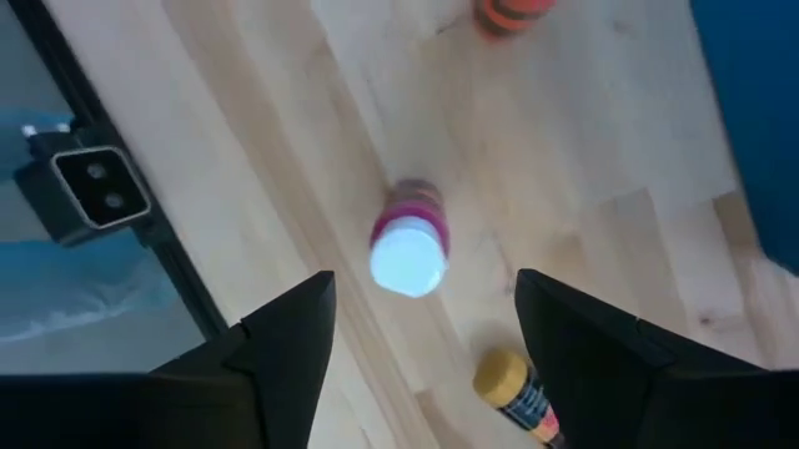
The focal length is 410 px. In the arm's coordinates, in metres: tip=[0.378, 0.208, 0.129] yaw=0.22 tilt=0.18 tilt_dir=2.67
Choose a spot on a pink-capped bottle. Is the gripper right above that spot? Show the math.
Pink-capped bottle: at (412, 231)
Where the gripper would land: (442, 248)
Error right in the image ≈ -0.011 m
Error up in the image ≈ 0.007 m
Image right, in the arm's axes = (cos(yaw), sin(yaw)) = (cos(0.22), sin(0.22)) = (0.976, 0.218)
Image up, in the arm's axes = (-sin(yaw), cos(yaw)) = (-0.218, 0.976)
Move = error right × image right + error up × image up = -0.011 × (0.976, 0.218) + 0.007 × (-0.218, 0.976) = (-0.012, 0.004) m
New position = tip + move = (0.378, 0.208) + (-0.012, 0.004) = (0.366, 0.212) m
Distance to move = √((-0.012)² + 0.004²) = 0.013 m
Lined up (within 0.02 m)? 0.013 < 0.02, so yes
